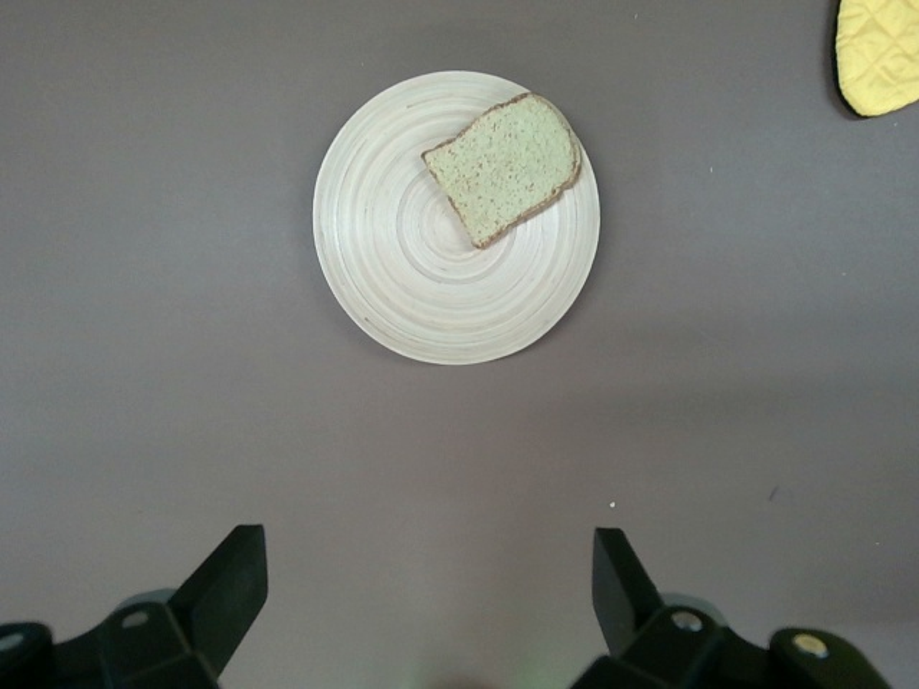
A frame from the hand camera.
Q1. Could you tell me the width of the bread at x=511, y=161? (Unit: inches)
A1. I'd say 5.6 in.

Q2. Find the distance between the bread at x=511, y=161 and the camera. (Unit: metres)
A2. That's 0.571 m.

